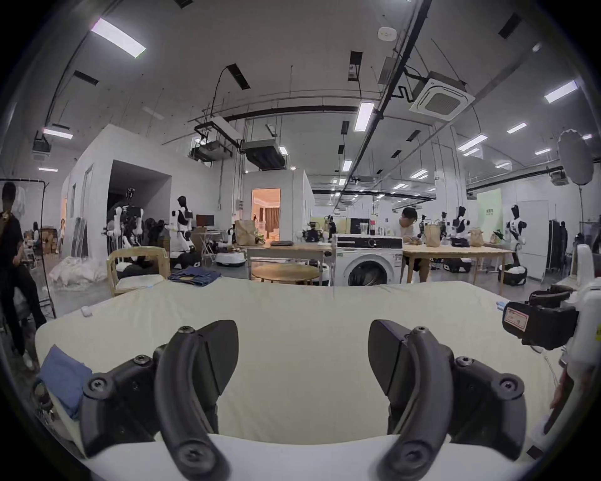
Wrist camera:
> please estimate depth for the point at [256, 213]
702 centimetres
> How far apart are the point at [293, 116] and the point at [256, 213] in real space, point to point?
402 centimetres
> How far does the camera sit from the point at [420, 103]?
210 centimetres
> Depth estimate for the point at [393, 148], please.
727 centimetres
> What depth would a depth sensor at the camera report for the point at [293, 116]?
546 centimetres
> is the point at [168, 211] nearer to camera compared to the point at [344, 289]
no
